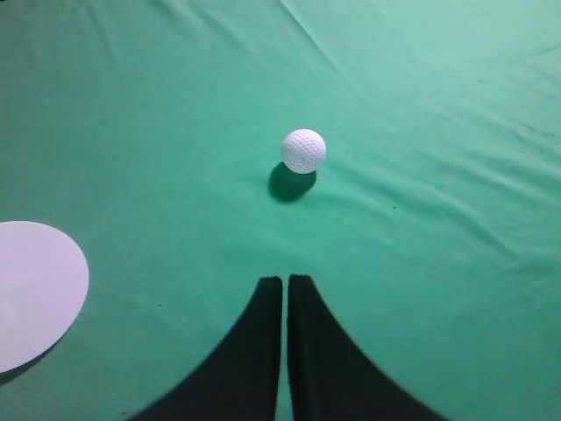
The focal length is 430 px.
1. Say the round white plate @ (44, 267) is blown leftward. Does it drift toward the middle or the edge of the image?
The edge.
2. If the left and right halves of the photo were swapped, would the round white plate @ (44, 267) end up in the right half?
Yes.
